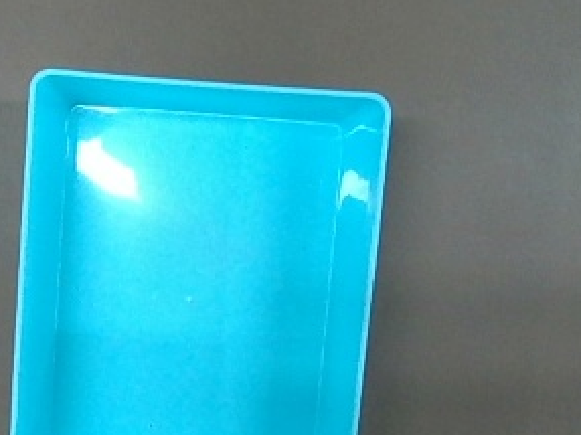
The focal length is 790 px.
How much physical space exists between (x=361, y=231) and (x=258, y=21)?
0.189 metres

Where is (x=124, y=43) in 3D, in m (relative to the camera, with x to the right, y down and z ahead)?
(-0.132, -0.137, 0.622)

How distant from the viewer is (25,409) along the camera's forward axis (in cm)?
53.6

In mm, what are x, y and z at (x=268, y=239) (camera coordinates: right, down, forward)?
(-19, 19, 639)

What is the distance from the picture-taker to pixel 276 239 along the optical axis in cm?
64.0

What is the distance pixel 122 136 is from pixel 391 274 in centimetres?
24.4

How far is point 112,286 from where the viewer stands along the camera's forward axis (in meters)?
0.621

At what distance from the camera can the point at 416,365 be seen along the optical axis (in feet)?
2.155

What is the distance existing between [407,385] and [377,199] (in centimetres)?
18.5

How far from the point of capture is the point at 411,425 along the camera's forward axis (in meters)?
0.657

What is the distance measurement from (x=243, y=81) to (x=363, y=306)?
0.206 m

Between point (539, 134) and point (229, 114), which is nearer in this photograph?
point (229, 114)

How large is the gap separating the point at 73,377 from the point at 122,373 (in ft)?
0.131

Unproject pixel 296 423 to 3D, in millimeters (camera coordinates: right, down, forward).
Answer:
(5, 171, 644)

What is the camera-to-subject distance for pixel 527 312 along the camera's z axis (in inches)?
26.35

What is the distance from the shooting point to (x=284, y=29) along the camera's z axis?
25.16 inches

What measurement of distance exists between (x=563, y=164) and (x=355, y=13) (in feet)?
0.683

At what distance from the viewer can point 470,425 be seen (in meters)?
0.664

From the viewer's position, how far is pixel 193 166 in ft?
2.067

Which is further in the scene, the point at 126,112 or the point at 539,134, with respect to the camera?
the point at 539,134

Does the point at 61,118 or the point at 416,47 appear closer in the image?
the point at 61,118
